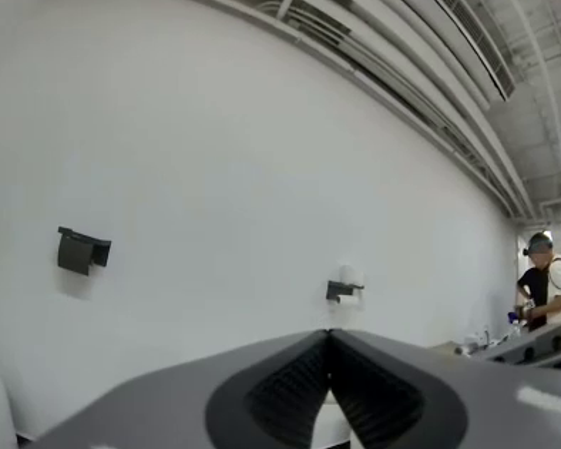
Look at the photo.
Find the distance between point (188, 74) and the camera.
About 894 mm.
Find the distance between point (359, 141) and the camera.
About 1239 mm.
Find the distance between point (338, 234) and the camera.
About 1092 mm.
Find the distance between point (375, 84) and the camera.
About 1258 mm.
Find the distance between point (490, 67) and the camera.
About 821 mm.
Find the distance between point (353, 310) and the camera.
About 1067 mm.
